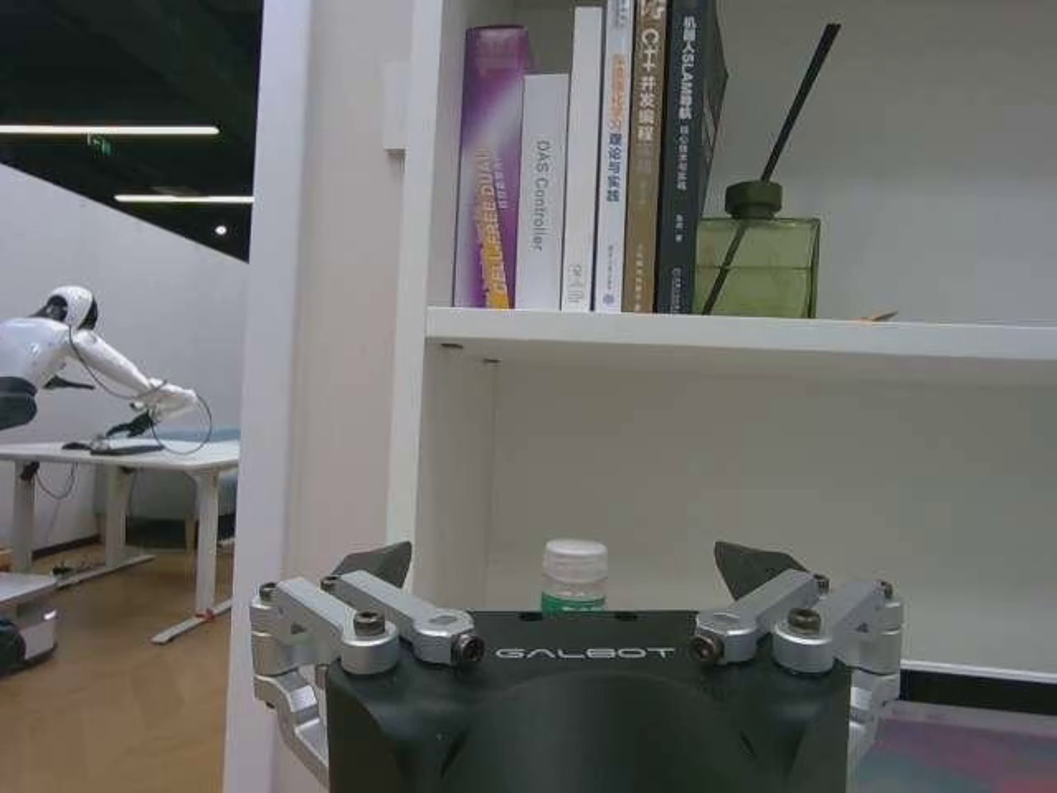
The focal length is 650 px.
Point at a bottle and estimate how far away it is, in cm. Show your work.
Pixel: (573, 562)
Edge pixels: (544, 575), (606, 575)
Size in pixels = 606 - 544 = 62 px
Real size ≈ 3.9 cm
Distance = focal length * real size / size in pixels = 650 * 3.9 / 62 = 40.9 cm
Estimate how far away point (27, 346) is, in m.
2.39
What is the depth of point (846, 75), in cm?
58.5
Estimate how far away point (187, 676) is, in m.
2.33
